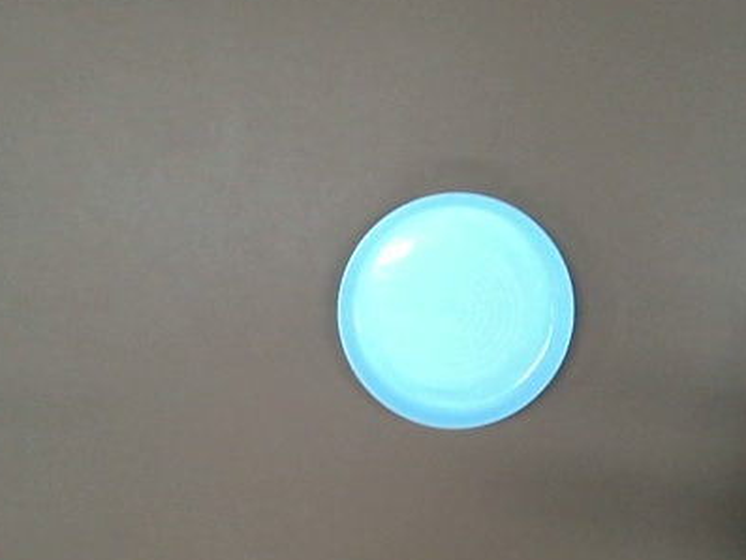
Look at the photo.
I'm curious how wide the blue plate at <455, 309> is. (Unit: cm)
Looks like 18.8cm.
